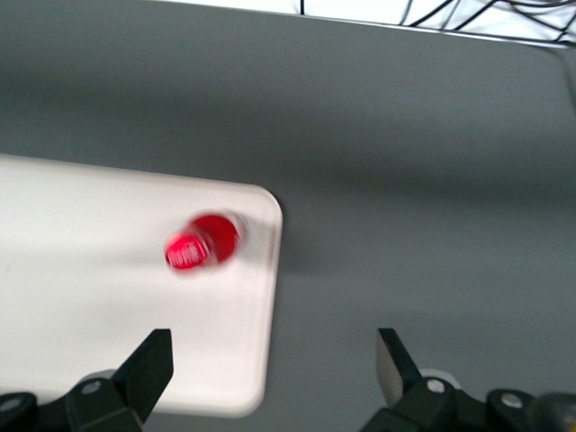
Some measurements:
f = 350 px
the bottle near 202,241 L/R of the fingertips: left
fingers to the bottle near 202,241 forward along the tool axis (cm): 15.0
